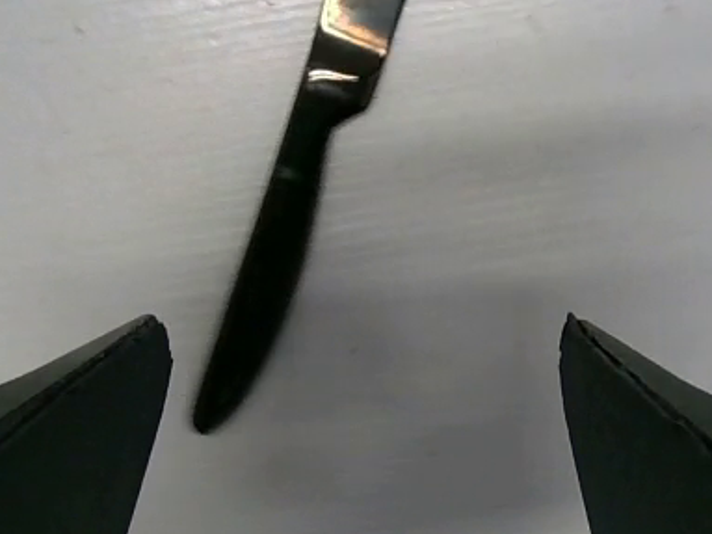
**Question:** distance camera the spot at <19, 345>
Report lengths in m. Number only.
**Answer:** 0.212

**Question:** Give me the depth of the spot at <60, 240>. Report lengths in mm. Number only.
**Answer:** 203

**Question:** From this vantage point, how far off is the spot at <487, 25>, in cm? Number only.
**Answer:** 18.1

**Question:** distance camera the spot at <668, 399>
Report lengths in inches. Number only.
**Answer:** 3.9

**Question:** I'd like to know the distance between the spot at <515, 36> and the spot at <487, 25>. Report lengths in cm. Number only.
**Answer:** 0.8

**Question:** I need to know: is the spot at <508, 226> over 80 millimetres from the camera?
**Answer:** Yes

